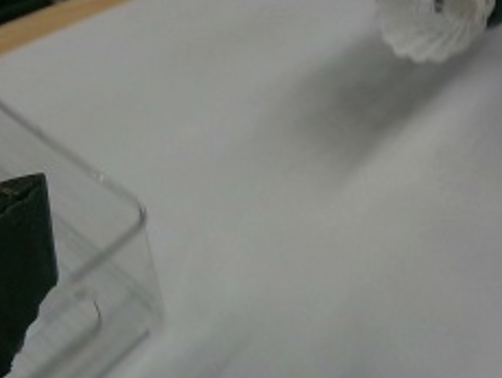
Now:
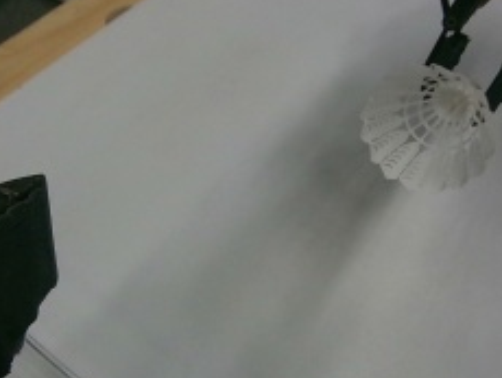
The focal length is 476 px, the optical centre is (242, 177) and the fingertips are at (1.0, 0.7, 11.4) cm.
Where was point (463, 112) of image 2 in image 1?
[472, 14]
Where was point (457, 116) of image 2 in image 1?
[467, 20]
